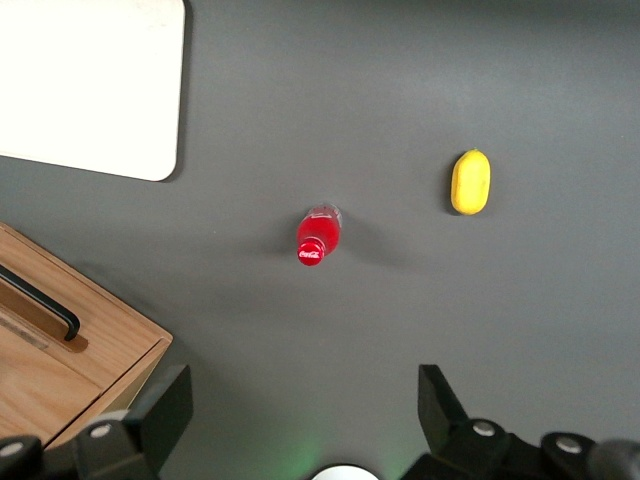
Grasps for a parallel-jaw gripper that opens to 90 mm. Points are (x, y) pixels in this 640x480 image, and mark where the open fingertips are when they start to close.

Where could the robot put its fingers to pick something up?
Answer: [[292, 231], [334, 254]]

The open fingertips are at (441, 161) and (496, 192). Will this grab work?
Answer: Yes

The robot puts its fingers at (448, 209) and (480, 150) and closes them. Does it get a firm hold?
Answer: Yes

